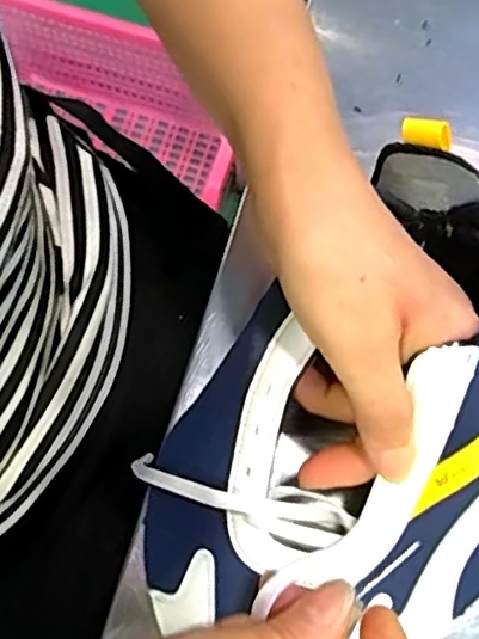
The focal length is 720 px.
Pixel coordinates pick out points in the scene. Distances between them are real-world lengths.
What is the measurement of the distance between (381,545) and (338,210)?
0.416 feet

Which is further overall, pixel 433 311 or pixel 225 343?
pixel 225 343

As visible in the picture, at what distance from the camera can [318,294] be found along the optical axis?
234 millimetres

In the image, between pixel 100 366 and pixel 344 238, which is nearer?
pixel 344 238

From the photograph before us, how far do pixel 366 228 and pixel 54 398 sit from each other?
20.8 centimetres

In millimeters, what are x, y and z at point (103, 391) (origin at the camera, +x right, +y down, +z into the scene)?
(-76, 40, 405)

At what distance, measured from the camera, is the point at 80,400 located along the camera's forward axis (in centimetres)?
38.9

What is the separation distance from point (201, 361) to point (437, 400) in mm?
136

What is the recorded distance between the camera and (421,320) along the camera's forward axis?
0.235 meters

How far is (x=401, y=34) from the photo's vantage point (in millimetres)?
392

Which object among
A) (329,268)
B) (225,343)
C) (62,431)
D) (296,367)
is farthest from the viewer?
(62,431)

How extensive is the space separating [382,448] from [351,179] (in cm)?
9.5

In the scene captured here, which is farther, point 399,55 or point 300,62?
point 399,55

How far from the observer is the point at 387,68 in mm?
388

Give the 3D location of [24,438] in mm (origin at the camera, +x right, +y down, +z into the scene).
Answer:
(-110, 62, 370)

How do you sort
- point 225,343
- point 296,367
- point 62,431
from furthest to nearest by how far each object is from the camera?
point 62,431, point 225,343, point 296,367

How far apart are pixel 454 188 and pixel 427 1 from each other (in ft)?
0.569

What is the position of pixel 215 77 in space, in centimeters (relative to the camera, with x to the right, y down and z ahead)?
(-0.8, -8.6, 26.4)

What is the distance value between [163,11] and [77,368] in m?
0.185

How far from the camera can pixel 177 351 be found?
0.473m

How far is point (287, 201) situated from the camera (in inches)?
9.48

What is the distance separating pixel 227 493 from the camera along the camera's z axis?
28.0 centimetres

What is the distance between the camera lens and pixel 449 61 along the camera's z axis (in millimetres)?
385
